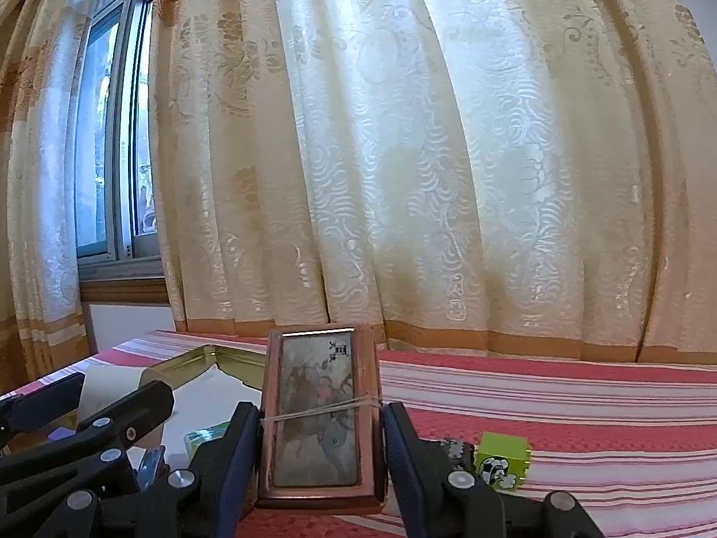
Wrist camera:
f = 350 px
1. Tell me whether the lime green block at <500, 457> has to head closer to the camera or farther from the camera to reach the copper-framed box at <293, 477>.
closer
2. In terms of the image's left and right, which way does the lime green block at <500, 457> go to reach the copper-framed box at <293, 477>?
left
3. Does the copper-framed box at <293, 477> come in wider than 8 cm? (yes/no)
no
